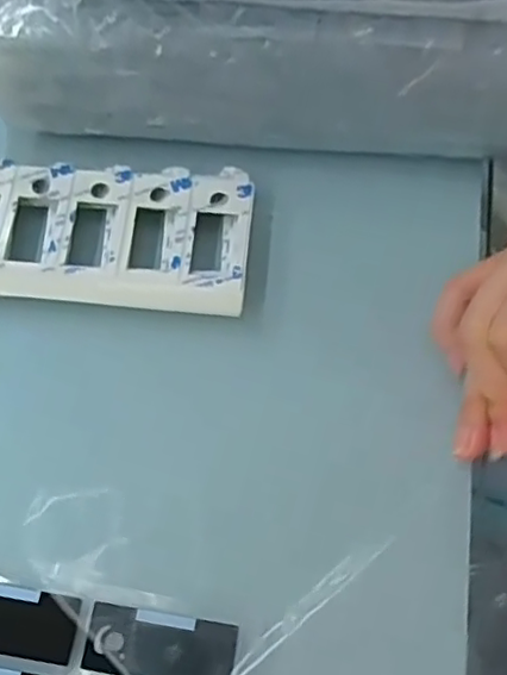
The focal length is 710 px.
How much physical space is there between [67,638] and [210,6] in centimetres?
26.8

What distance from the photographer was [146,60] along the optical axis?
345mm

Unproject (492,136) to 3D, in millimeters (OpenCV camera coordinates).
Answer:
(108, -87, 374)

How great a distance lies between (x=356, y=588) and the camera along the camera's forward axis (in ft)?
0.91

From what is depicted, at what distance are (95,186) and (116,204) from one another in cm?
1.3

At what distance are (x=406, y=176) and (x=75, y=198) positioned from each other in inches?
6.62

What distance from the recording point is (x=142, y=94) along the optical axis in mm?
358

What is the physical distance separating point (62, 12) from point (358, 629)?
0.29m

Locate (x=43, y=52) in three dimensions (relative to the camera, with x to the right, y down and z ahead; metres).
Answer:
(-0.095, -0.121, 0.342)

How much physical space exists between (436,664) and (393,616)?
0.082 feet

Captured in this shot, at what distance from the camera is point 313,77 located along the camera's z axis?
14.02 inches

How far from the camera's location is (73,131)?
38.0cm

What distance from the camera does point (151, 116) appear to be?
371mm

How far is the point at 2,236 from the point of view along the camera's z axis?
0.34 meters

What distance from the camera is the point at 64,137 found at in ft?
1.26

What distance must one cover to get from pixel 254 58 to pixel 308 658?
25.8 cm

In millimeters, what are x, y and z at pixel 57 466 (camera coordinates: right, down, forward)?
(-85, 56, 296)

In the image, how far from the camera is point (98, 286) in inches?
13.11
